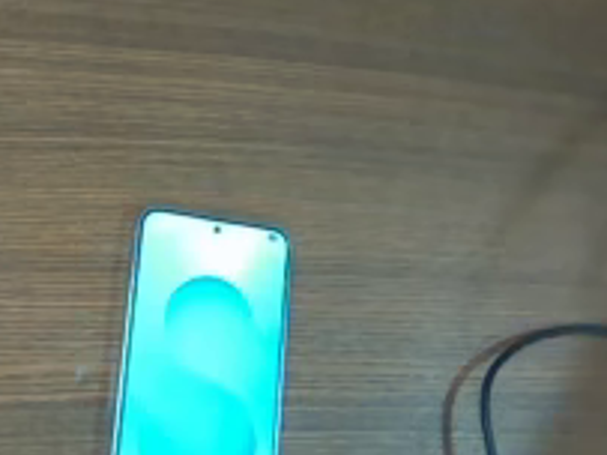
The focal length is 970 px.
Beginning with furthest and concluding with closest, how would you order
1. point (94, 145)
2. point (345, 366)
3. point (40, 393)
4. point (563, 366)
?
1. point (563, 366)
2. point (345, 366)
3. point (94, 145)
4. point (40, 393)

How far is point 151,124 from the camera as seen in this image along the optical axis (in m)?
0.425

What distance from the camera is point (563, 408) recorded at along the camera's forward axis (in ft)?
1.628

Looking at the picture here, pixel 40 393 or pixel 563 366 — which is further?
pixel 563 366

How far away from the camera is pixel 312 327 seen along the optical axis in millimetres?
443

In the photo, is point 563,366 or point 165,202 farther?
point 563,366

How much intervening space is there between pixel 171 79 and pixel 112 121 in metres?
0.036

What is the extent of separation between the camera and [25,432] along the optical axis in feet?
1.236

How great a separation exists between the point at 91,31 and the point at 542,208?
0.243 m

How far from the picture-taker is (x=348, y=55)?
47.8 centimetres

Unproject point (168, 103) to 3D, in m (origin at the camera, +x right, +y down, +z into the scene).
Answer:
(-0.061, -0.056, 0.430)

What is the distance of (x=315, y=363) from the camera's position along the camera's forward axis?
44.1cm

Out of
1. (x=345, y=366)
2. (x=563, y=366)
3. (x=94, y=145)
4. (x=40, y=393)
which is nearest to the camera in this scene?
(x=40, y=393)

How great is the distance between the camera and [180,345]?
405 millimetres

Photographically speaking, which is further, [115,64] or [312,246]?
[312,246]

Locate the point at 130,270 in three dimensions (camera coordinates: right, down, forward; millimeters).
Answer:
(-74, 18, 408)

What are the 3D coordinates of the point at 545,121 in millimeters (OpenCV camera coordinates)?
(121, -55, 525)

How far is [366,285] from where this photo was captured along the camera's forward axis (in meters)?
0.459

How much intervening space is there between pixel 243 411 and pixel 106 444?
60 mm

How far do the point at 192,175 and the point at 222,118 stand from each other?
0.104ft

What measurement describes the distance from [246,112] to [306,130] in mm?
31

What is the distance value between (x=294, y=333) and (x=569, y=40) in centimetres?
23.0

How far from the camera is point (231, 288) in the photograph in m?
0.420
